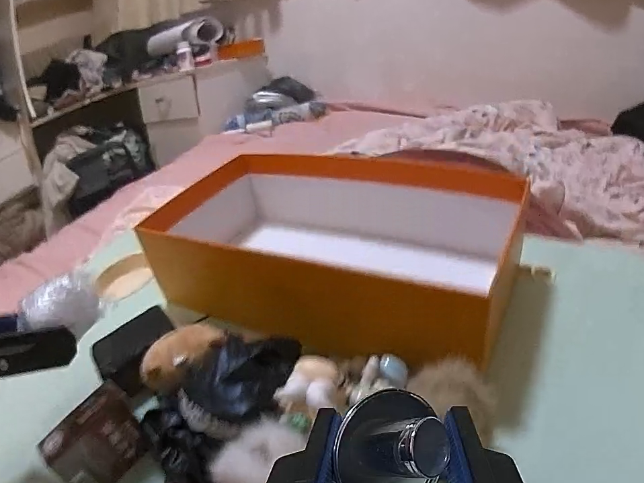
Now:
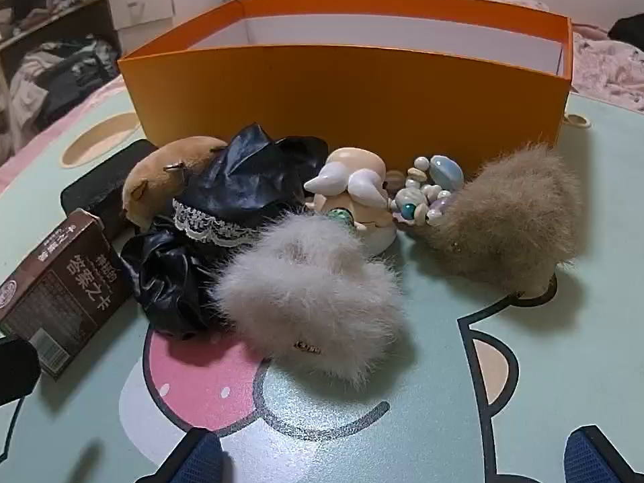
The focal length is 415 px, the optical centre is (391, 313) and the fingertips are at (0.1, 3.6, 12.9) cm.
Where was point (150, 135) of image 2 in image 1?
[163, 286]
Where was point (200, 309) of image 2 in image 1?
[201, 477]
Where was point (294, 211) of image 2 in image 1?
[267, 414]
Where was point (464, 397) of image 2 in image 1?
out of view
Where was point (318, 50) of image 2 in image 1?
[293, 266]
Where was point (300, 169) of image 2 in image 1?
[273, 376]
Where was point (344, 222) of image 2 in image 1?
[301, 429]
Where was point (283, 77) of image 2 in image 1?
[267, 277]
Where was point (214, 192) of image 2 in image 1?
[209, 396]
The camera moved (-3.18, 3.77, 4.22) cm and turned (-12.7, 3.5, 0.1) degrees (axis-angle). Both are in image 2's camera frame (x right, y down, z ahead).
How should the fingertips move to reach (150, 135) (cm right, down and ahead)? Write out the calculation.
Match in image 1: (163, 286)
Lens distortion: too large to triangulate
Depth ≈ 21.4 cm
Right of the camera ≈ -15.3 cm
Down from the camera ≈ -11.3 cm
Offset = (right, down, depth) − fingertips = (-15.3, -11.3, 21.4) − (0.1, 3.6, 12.9) = (-15.4, -14.9, 8.5) cm
Between the fingers? no
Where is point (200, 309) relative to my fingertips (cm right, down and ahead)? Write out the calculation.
Match in image 1: (201, 477)
Lens distortion: too large to triangulate
Depth ≈ 12.5 cm
Right of the camera ≈ -6.2 cm
Down from the camera ≈ -0.1 cm
Offset = (right, down, depth) − fingertips = (-6.2, -0.1, 12.5) − (0.1, 3.6, 12.9) = (-6.3, -3.7, -0.4) cm
Between the fingers? no
